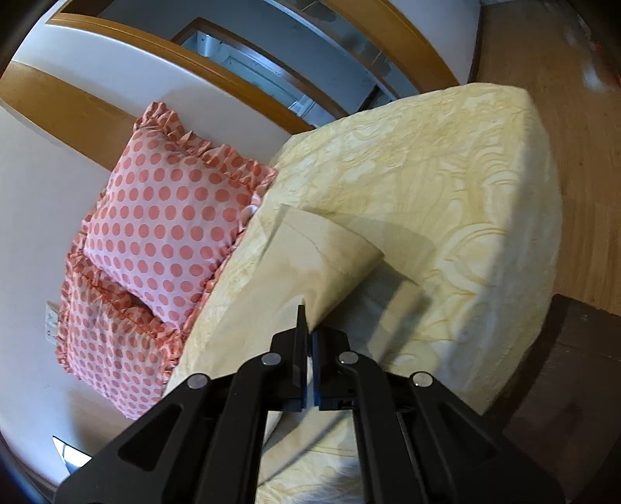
What depth would a depth sensor at the camera report for pixel (422, 182)? Give it in centimeters. Number only.
13.3
What depth would a depth sensor at the camera report for pixel (129, 351)? Give it in centimeters. Number only.
46.2
What depth would a depth sensor at the camera report for pixel (504, 239)? Give it in centimeters. Number only.
7.8
What depth would a depth sensor at the camera report for pixel (116, 198)? Give it in centimeters. Number only.
38.8
What depth would a depth sensor at the camera report for pixel (174, 222)? Give it in centimeters. Number only.
40.4
